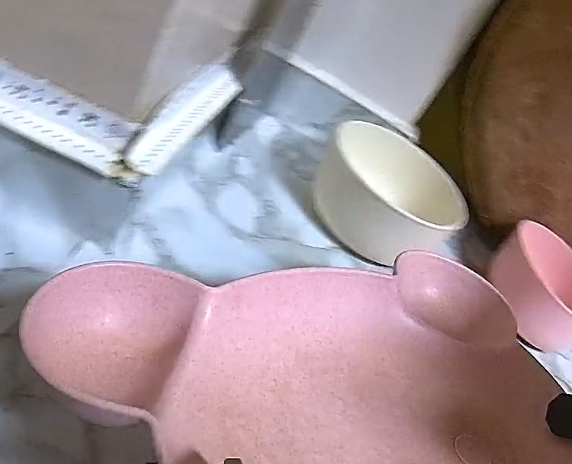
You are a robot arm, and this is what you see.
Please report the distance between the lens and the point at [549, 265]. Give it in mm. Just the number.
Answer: 505
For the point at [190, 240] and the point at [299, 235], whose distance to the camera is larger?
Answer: point at [299, 235]
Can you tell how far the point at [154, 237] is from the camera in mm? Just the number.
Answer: 331
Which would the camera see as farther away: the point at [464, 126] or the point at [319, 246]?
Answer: point at [464, 126]
